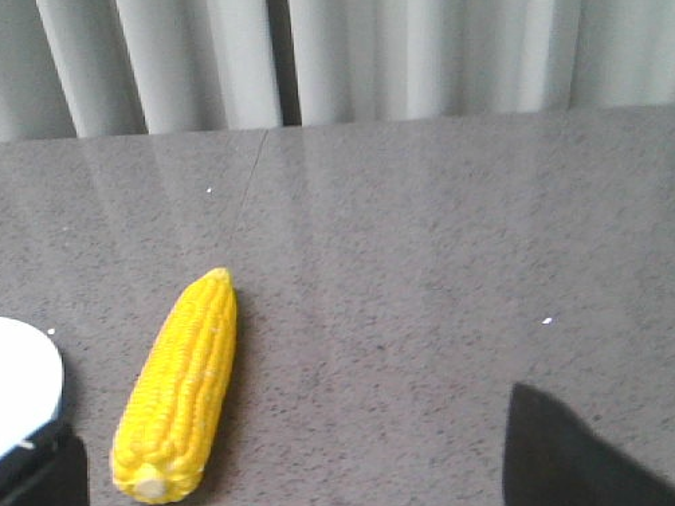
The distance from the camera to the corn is 32.1 centimeters.
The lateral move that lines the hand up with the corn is 6.3 centimeters to the left.
